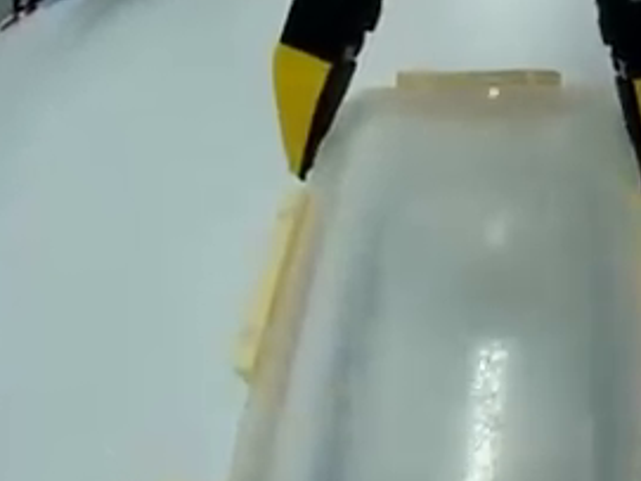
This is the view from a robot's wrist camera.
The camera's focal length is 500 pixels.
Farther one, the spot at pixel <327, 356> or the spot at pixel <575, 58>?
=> the spot at pixel <575, 58>
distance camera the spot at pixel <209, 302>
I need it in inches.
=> 9.7 inches
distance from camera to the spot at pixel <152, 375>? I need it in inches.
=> 9.1 inches
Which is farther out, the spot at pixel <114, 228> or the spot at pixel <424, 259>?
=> the spot at pixel <114, 228>
